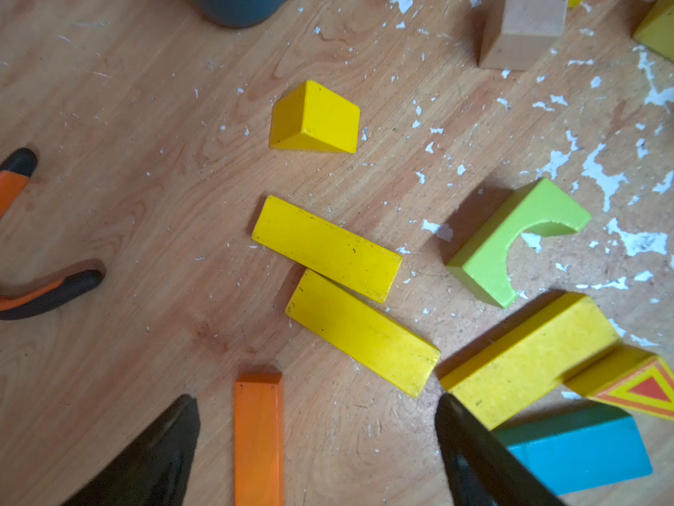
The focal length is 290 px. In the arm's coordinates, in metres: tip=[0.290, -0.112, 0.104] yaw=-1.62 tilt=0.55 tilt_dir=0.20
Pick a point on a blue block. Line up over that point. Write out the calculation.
Blue block: pixel (577, 450)
Spot straight below the gripper: (333, 345)
Gap right in the picture ~ 0.130 m
Gap up in the picture ~ -0.048 m
Picture right, in the arm's axes = (cos(yaw), sin(yaw)) = (cos(-1.62), sin(-1.62)) = (-0.049, -0.999)
Picture up, in the arm's axes = (-sin(yaw), cos(yaw)) = (0.999, -0.049)
Move = gap right * picture right + gap up * picture up = 0.130 * (-0.049, -0.999) + (-0.048) * (0.999, -0.049) = (-0.054, -0.128) m
Goal = tip + move = (0.290, -0.112) + (-0.054, -0.128) = (0.236, -0.240) m
Distance to move = sqrt((-0.054)**2 + (-0.128)**2) = 0.139 m
Lined up to begin with (within 0.02 m)? 0.139 >= 0.02, so no
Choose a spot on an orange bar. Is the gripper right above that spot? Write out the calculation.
Orange bar: pixel (259, 441)
Spot straight below the gripper: (333, 345)
Gap right in the picture ~ -0.046 m
Gap up in the picture ~ -0.056 m
Picture right, in the arm's axes = (cos(yaw), sin(yaw)) = (cos(-1.62), sin(-1.62)) = (-0.049, -0.999)
Picture up, in the arm's axes = (-sin(yaw), cos(yaw)) = (0.999, -0.049)
Move = gap right * picture right + gap up * picture up = -0.046 * (-0.049, -0.999) + (-0.056) * (0.999, -0.049) = (-0.054, 0.049) m
Goal = tip + move = (0.290, -0.112) + (-0.054, 0.049) = (0.236, -0.063) m
Distance to move = sqrt((-0.054)**2 + 0.049**2) = 0.073 m
Lined up (within 0.02 m)? 0.073 >= 0.02, so no
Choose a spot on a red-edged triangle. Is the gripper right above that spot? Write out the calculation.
Red-edged triangle: pixel (647, 388)
Spot straight below the gripper: (333, 345)
Gap right in the picture ~ 0.151 m
Gap up in the picture ~ -0.011 m
Picture right, in the arm's axes = (cos(yaw), sin(yaw)) = (cos(-1.62), sin(-1.62)) = (-0.049, -0.999)
Picture up, in the arm's axes = (-sin(yaw), cos(yaw)) = (0.999, -0.049)
Move = gap right * picture right + gap up * picture up = 0.151 * (-0.049, -0.999) + (-0.011) * (0.999, -0.049) = (-0.018, -0.150) m
Goal = tip + move = (0.290, -0.112) + (-0.018, -0.150) = (0.272, -0.262) m
Distance to move = sqrt((-0.018)**2 + (-0.150)**2) = 0.151 m
Lined up (within 0.02 m)? 0.151 >= 0.02, so no
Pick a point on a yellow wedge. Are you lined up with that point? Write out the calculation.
Yellow wedge: pixel (315, 117)
Spot straight below the gripper: (333, 345)
Gap right in the picture ~ -0.009 m
Gap up in the picture ~ 0.126 m
Picture right, in the arm's axes = (cos(yaw), sin(yaw)) = (cos(-1.62), sin(-1.62)) = (-0.049, -0.999)
Picture up, in the arm's axes = (-sin(yaw), cos(yaw)) = (0.999, -0.049)
Move = gap right * picture right + gap up * picture up = -0.009 * (-0.049, -0.999) + 0.126 * (0.999, -0.049) = (0.126, 0.003) m
Goal = tip + move = (0.290, -0.112) + (0.126, 0.003) = (0.416, -0.109) m
Distance to move = sqrt(0.126**2 + 0.003**2) = 0.126 m
Lined up (within 0.02 m)? 0.126 >= 0.02, so no
